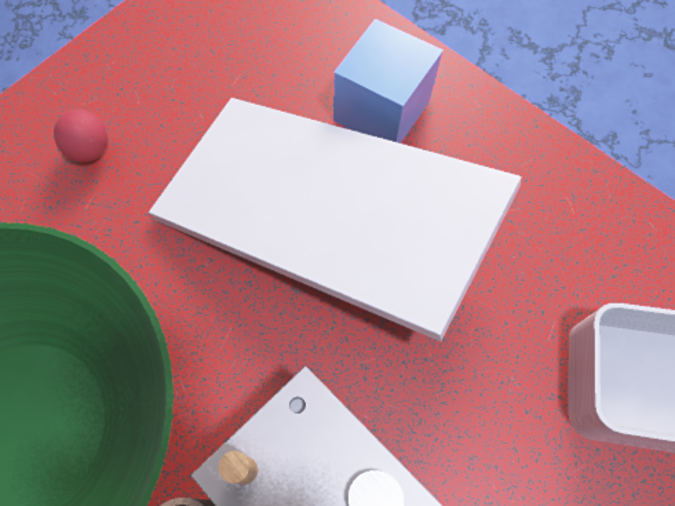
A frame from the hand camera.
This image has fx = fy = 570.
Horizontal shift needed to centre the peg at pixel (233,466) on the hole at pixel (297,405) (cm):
4.4 cm
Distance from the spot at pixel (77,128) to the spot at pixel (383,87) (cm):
22.6 cm
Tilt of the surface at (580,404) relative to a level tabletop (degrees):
90°
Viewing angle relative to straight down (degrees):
24°
